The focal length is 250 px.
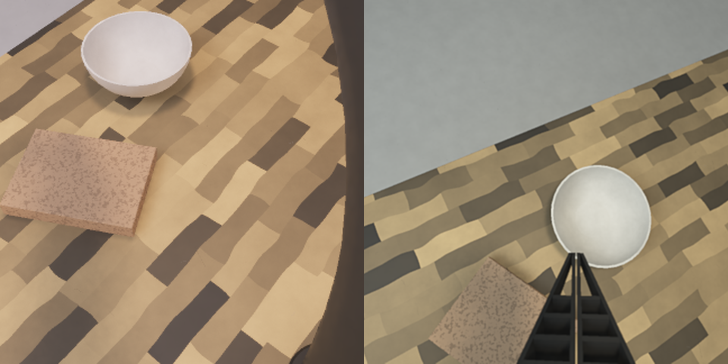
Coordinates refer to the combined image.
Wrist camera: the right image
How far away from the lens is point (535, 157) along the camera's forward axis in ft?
1.521

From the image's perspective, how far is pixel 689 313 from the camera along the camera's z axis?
40.3 cm

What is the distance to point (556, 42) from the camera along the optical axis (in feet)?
4.382

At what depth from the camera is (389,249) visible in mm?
396

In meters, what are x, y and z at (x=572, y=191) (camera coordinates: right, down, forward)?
(0.047, 0.017, 0.429)

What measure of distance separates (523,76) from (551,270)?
1088 millimetres

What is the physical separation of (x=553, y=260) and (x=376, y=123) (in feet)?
3.556

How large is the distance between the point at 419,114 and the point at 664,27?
147.6cm

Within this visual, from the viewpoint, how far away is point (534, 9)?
1.390m

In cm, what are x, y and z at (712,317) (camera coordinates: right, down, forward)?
(28.8, 23.3, 40.4)

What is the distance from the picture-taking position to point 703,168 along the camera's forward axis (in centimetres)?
49.0

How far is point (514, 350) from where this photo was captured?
348mm

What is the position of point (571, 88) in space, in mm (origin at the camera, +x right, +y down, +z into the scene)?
(134, -482, 1255)

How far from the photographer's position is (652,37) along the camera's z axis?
141.8 centimetres

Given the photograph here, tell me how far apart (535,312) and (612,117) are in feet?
1.273

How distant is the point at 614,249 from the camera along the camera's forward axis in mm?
403
